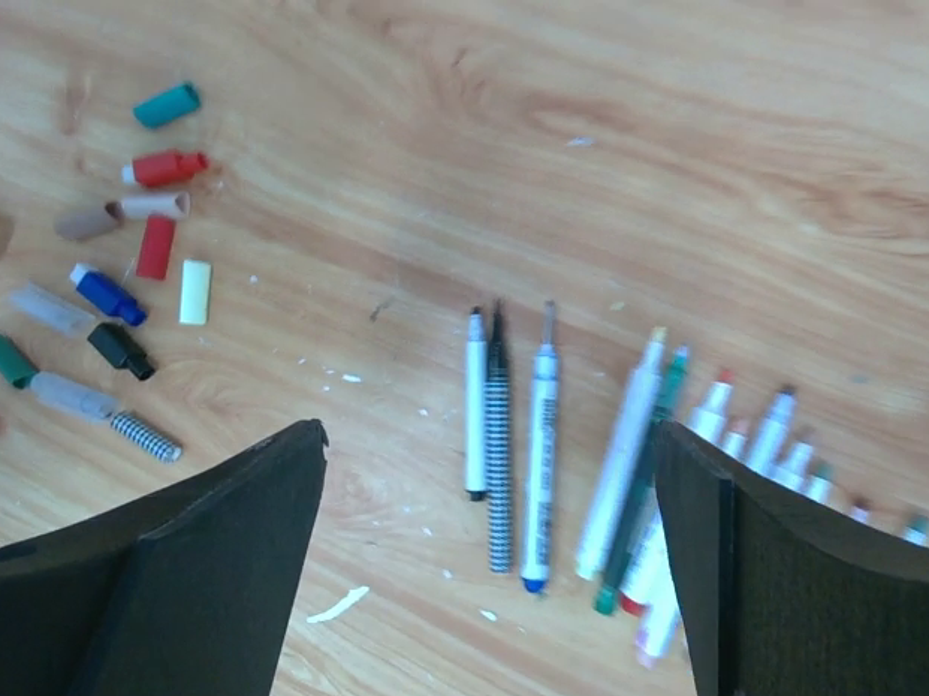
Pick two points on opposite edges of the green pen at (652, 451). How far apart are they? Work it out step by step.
Physical size ~ 12.1 cm
Endpoints: (602, 612), (685, 346)
Size in the image = sqrt((685 - 602)**2 + (612 - 346)**2) = 279 px
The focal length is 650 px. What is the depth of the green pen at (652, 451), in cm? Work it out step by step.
Depth = focal length * physical size / size in the image = 650 * 12.1 / 279 = 28.2 cm
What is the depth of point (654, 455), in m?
0.278
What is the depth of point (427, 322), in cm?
29.9
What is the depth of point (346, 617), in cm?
29.9
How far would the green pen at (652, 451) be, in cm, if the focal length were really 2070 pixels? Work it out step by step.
Depth = focal length * physical size / size in the image = 2070 * 12.1 / 279 = 89.8 cm
